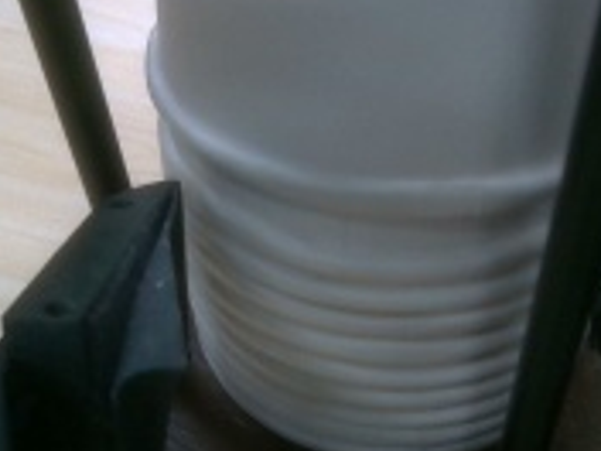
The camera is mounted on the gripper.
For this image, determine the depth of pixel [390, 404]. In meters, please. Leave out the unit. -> 0.110
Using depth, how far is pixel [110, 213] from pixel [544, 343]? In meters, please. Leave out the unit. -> 0.052
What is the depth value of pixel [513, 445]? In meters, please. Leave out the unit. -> 0.099
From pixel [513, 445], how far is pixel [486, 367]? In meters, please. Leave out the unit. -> 0.013
